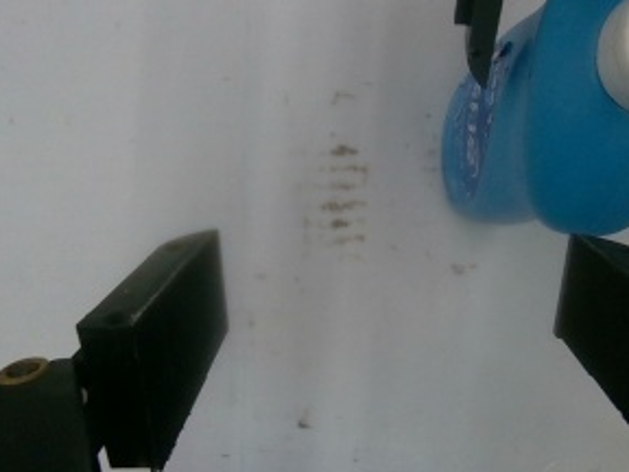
Input: Camera-to-point at (x=455, y=182) range?
Output: 25.6 centimetres
Input: Camera-to-point at (x=341, y=158) range?
Output: 29.6 centimetres
Input: Camera-to-point at (x=51, y=55) range?
Output: 30.8 centimetres
